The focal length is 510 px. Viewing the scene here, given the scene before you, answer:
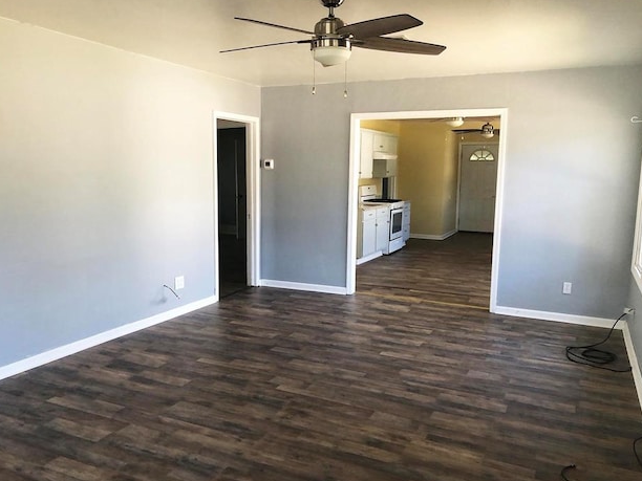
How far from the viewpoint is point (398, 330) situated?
4808 mm

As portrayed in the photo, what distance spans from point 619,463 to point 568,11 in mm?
2545

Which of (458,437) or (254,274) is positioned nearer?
(458,437)

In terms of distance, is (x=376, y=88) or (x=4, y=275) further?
(x=376, y=88)

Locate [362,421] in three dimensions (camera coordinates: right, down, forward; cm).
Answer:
(25, 108, 305)

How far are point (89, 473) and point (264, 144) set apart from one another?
4.48m

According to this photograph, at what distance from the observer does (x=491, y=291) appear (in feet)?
17.8

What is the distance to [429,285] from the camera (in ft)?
21.9

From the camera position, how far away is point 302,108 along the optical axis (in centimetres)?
608

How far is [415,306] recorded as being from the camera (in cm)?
567

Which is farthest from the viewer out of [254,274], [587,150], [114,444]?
[254,274]

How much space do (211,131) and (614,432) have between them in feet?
14.5

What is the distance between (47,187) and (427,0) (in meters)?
2.92

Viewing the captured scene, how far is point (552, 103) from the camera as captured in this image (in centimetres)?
494

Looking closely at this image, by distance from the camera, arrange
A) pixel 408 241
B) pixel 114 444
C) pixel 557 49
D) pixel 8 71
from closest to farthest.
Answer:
pixel 114 444, pixel 8 71, pixel 557 49, pixel 408 241

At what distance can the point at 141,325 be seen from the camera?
187 inches

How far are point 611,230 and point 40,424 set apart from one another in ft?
16.1

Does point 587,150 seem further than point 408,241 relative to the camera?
No

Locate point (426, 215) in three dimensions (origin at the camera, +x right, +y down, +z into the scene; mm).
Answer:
(2250, -538, 10956)

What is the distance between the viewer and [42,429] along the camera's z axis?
2.91 metres

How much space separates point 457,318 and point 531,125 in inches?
80.8

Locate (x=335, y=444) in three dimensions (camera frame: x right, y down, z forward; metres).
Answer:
(0.08, 1.11, 2.80)

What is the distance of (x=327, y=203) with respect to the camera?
611 cm
